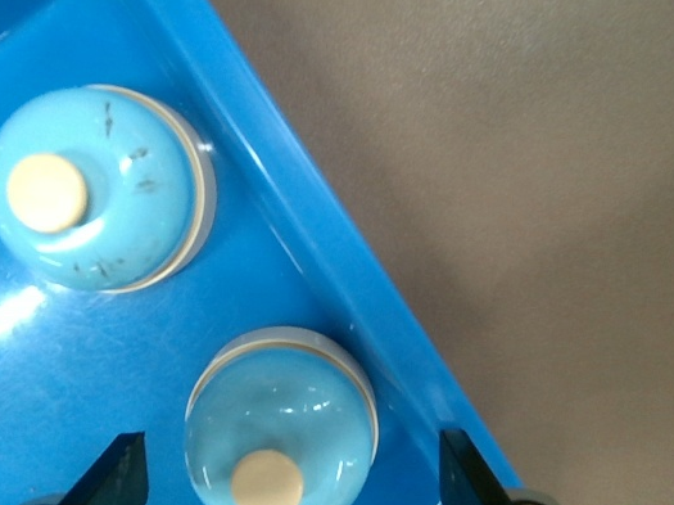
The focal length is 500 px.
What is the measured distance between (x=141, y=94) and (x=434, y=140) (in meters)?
0.091

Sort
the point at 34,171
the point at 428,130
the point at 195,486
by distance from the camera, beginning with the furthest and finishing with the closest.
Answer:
the point at 428,130 > the point at 195,486 > the point at 34,171

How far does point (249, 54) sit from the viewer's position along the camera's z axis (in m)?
0.160

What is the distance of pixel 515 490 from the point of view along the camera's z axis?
0.126 metres

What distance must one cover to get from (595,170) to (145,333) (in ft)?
0.523

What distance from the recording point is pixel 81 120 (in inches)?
4.93

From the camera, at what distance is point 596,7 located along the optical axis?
0.510ft

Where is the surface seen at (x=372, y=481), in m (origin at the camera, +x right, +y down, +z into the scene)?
(0.013, 0.082, 0.176)

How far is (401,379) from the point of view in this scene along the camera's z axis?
139 millimetres

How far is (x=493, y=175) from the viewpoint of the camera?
16.3 centimetres

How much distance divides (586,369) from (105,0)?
7.82 inches

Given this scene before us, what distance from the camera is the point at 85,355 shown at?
6.74 inches

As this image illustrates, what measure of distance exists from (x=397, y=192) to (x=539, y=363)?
0.251 feet

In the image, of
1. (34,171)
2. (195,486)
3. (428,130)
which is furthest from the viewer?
(428,130)

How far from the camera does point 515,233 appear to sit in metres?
0.165

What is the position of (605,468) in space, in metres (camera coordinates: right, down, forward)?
(0.095, 0.076, 0.176)

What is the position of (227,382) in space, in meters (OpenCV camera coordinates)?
(-0.031, 0.036, 0.138)

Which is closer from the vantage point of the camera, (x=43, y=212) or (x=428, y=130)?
(x=43, y=212)

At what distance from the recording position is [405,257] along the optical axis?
168 millimetres

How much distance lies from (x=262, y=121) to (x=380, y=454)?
0.391ft

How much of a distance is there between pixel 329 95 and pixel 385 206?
4.0cm

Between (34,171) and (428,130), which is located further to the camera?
(428,130)

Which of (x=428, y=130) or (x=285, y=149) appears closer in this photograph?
(x=285, y=149)
